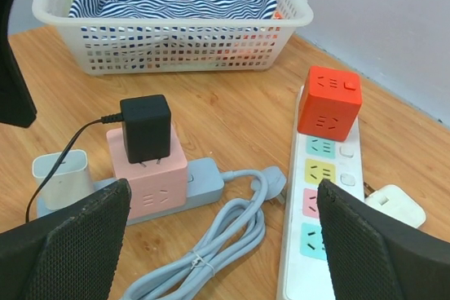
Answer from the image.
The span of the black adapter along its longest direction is 0.052 metres.
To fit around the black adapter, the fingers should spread 0.035 metres.
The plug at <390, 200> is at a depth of 0.389 metres.
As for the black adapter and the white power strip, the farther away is the white power strip.
